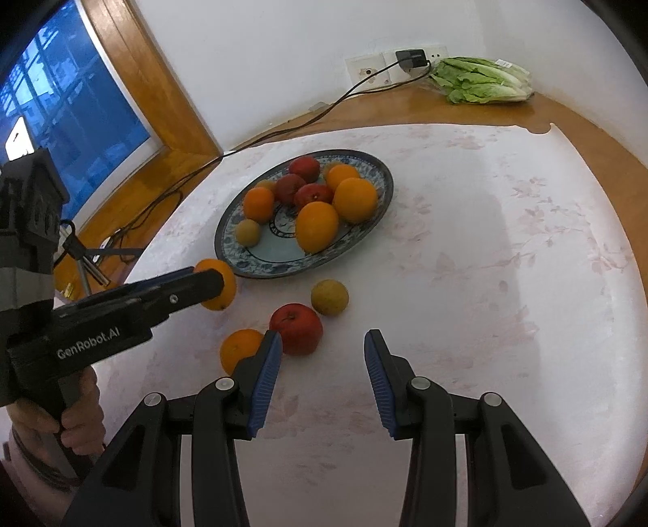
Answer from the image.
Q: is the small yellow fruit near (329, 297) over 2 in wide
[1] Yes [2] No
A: 2
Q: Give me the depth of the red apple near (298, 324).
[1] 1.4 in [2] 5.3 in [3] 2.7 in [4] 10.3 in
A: 2
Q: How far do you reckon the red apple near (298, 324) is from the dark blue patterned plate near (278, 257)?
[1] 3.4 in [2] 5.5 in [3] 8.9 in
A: 1
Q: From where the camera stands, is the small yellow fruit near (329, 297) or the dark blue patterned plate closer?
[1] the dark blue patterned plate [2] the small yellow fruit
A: 2
